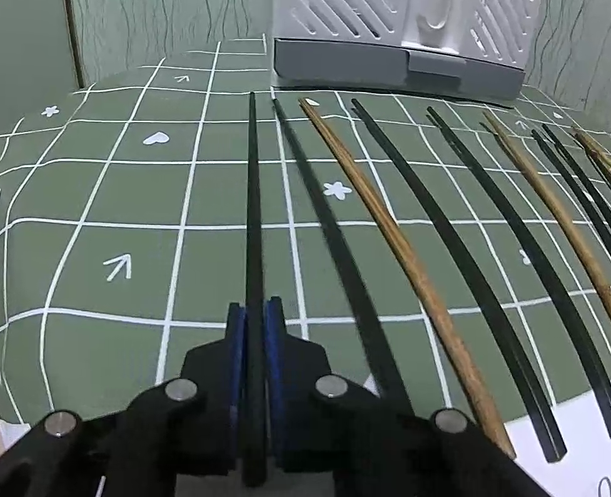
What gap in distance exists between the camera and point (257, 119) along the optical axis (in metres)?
0.24

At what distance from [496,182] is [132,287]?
0.683ft

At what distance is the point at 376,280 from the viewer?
153mm

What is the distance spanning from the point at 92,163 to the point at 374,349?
0.563 ft

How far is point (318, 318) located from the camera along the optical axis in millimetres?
138

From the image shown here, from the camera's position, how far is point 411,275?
157mm

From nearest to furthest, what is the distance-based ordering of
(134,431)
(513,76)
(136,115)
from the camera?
1. (134,431)
2. (136,115)
3. (513,76)

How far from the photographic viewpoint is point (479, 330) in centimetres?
14.1

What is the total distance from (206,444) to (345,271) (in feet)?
0.33

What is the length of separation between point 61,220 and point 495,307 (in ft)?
0.65

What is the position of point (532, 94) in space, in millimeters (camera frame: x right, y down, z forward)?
(277, -173, 372)

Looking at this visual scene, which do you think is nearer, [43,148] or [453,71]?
[43,148]

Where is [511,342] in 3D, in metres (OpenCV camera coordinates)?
(0.085, 0.039, 0.138)

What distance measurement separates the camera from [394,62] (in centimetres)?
26.9

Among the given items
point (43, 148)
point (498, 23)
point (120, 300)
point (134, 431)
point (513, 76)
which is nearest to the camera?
point (134, 431)

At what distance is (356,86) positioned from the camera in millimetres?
282

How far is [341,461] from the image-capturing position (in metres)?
0.07

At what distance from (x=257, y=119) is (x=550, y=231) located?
192mm

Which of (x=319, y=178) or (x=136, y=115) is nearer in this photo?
(x=319, y=178)

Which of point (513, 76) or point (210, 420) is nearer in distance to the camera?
point (210, 420)

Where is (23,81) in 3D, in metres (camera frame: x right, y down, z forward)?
(-0.518, -0.310, 0.523)

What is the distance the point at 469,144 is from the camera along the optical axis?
245 mm

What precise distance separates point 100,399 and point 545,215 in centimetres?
23.8
